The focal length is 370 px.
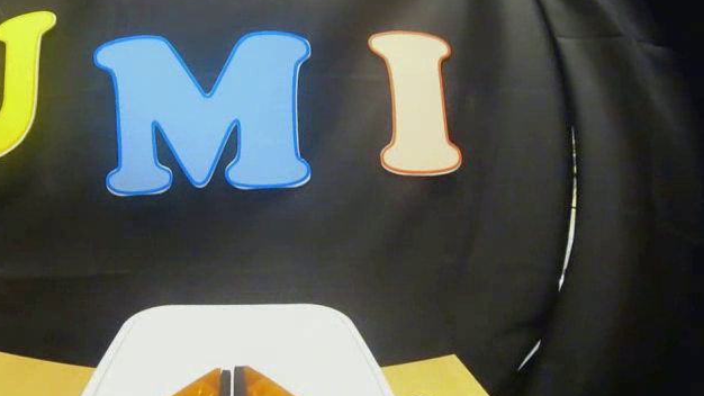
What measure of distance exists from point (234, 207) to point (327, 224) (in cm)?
15.5

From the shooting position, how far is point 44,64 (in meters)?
0.35

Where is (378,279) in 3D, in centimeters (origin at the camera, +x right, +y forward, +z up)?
(5.3, 63.3, -16.4)

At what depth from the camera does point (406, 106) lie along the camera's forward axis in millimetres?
606

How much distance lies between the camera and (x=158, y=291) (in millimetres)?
490

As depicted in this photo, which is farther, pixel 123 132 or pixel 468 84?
pixel 468 84

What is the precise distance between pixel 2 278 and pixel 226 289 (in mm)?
403

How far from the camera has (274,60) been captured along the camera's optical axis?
0.51 metres

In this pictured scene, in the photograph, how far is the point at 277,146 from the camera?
1.736ft

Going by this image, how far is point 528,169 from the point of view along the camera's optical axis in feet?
2.33

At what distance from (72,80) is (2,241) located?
32.4cm

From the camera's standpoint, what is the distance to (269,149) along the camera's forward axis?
1.722 feet

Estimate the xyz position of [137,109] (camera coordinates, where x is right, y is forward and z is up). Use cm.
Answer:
(-29.8, 43.3, 15.4)

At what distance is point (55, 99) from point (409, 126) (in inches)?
22.83

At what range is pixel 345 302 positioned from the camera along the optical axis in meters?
0.62

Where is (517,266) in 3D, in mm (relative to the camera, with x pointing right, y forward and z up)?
(392, 741, -160)

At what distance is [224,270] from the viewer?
528mm

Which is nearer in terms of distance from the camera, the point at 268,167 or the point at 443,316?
the point at 268,167

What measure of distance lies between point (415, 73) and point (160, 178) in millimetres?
479

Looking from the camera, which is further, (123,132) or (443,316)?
(443,316)

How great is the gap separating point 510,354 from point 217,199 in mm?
832
